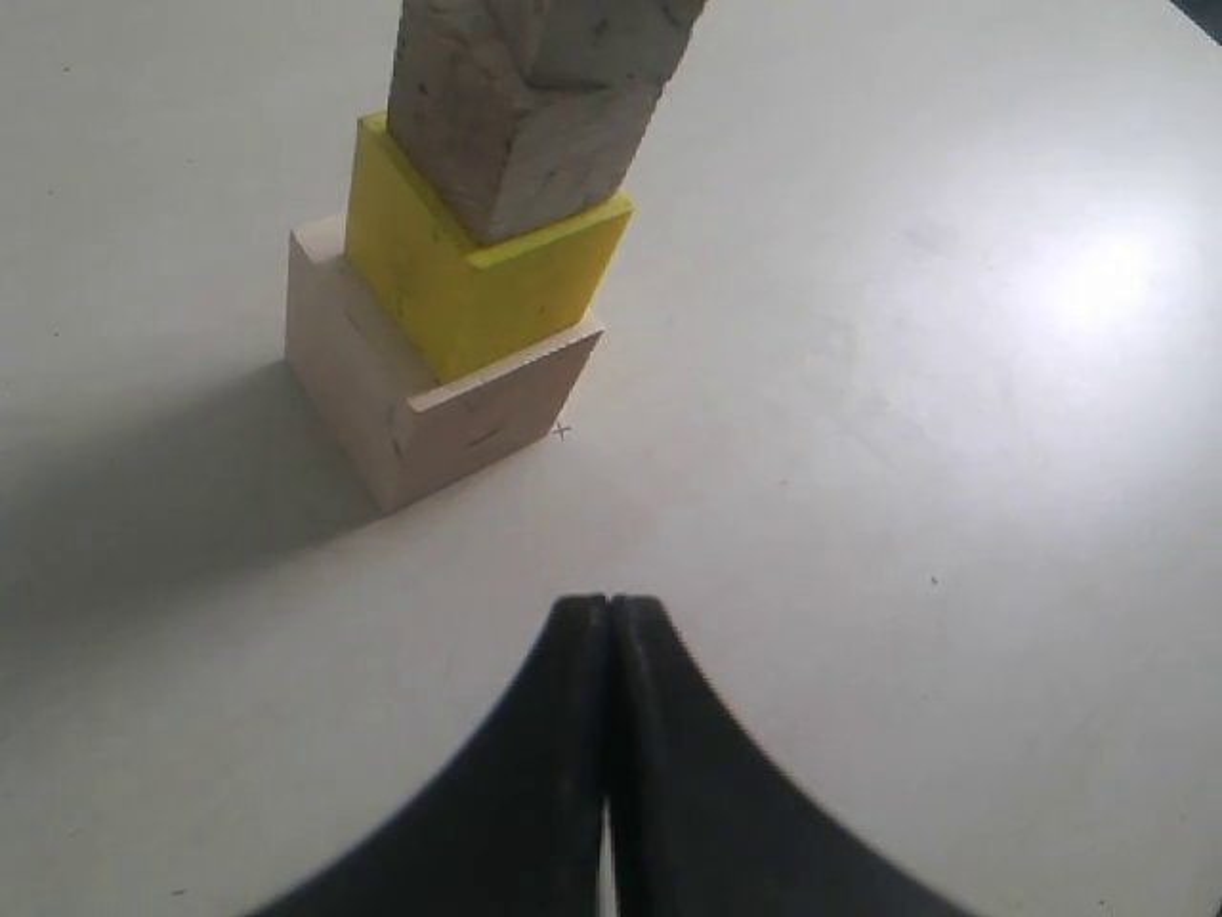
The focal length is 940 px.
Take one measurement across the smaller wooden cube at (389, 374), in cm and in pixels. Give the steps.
Physical size ≈ 10.6 cm
Edge pixels: (287, 333), (542, 436)
Size in pixels = √((542 − 287)² + (436 − 333)²) = 275 px
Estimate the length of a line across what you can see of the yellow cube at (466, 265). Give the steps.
Physical size ≈ 8.0 cm
Edge pixels: (347, 226), (587, 305)
Size in pixels = √((587 − 347)² + (305 − 226)²) = 253 px
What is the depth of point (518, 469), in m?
0.388
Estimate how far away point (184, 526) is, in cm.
33.8
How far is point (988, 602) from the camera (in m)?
0.424
